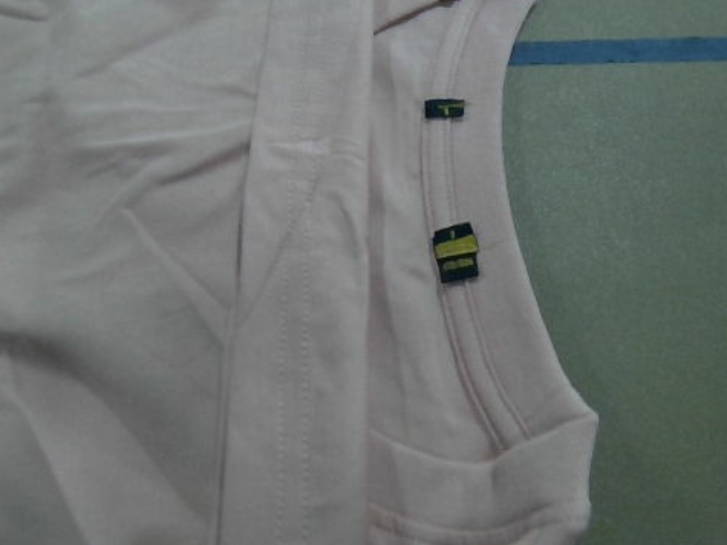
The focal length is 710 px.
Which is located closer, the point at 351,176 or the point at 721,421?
the point at 721,421

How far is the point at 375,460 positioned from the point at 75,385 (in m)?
0.081

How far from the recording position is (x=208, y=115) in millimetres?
224

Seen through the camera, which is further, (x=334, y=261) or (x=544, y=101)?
(x=544, y=101)

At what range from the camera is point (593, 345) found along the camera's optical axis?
7.30 inches

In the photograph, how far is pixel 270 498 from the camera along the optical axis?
0.563 feet

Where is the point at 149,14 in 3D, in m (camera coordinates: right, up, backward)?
(-0.073, 0.088, -0.245)

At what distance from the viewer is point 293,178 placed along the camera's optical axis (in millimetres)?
212

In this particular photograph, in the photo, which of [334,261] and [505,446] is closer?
[505,446]

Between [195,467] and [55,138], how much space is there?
114 millimetres

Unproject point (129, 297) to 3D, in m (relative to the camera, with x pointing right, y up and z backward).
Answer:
(-0.064, -0.007, -0.198)

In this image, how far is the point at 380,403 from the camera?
0.592 ft

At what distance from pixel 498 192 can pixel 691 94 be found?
7.3cm

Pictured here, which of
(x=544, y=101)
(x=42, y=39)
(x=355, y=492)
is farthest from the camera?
(x=42, y=39)

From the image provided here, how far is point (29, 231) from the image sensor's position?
0.688 feet

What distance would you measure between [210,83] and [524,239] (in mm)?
112

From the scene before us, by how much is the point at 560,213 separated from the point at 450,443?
75 mm

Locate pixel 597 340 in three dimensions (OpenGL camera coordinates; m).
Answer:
(0.063, -0.018, -0.186)

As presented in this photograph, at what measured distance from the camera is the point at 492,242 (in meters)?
0.198

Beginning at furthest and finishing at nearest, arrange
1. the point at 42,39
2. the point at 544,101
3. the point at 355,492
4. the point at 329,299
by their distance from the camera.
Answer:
the point at 42,39 > the point at 544,101 > the point at 329,299 > the point at 355,492

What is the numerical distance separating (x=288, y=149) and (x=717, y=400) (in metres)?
0.139

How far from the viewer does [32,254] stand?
0.677 ft

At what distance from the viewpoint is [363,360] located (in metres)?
0.186
